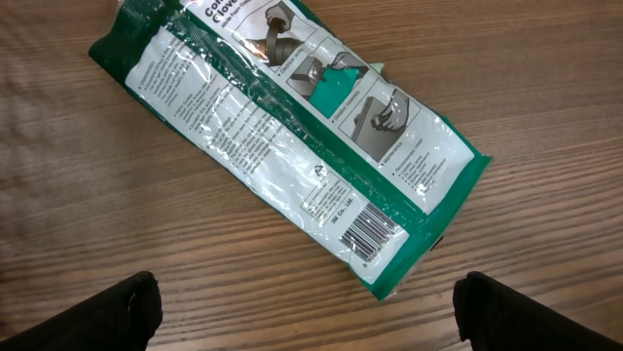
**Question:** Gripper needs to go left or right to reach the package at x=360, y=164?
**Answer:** I'd say right.

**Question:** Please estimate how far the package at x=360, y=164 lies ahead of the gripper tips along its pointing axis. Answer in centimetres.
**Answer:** About 13.5 cm.

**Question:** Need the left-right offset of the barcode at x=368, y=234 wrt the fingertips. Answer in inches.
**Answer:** 1.6 in right, approximately.

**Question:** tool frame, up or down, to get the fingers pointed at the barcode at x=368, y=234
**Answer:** It's down in the gripper's frame.

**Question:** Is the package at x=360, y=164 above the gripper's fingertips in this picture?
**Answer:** Yes.

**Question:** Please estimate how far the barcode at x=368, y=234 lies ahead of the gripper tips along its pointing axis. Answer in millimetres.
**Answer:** Still 119 mm.

